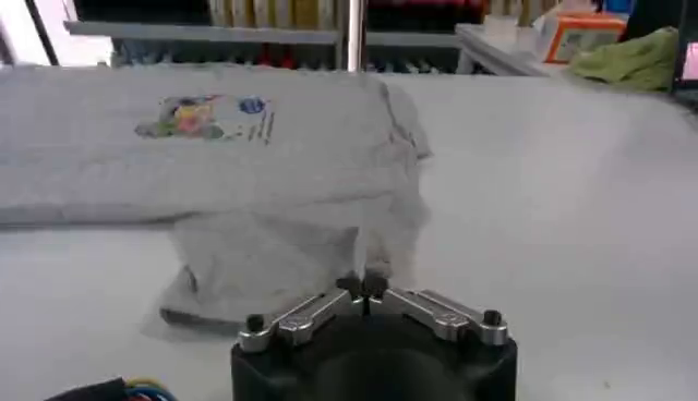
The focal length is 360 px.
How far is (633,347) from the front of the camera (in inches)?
8.24

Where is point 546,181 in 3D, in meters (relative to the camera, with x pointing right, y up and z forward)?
(0.197, 0.024, 0.358)

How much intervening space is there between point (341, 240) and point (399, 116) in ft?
0.849

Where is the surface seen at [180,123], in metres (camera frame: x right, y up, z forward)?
(-0.197, 0.094, 0.407)

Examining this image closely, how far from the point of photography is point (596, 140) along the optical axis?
1.476 ft

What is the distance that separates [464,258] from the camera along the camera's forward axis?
0.261 m

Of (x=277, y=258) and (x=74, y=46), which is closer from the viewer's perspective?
(x=277, y=258)

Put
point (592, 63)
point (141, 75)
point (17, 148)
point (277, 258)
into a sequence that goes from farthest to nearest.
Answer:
1. point (592, 63)
2. point (141, 75)
3. point (17, 148)
4. point (277, 258)

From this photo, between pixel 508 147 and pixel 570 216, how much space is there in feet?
0.418

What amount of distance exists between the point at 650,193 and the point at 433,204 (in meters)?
0.230

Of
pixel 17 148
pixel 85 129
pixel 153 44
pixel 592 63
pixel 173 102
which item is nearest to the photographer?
pixel 17 148

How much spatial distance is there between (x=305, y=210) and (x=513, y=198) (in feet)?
0.627

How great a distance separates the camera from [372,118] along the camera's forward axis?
44.7cm

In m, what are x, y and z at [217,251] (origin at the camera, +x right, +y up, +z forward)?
(-0.093, -0.032, 0.247)

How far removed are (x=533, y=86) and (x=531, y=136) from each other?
234 millimetres

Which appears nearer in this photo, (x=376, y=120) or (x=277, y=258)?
(x=277, y=258)

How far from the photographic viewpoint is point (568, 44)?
761mm

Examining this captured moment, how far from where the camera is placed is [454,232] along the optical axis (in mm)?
284

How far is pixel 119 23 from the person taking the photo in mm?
1134

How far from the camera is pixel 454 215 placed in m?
0.302

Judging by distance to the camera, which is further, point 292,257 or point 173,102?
point 173,102

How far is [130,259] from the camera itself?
0.239 metres

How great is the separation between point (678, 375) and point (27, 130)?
0.583 meters
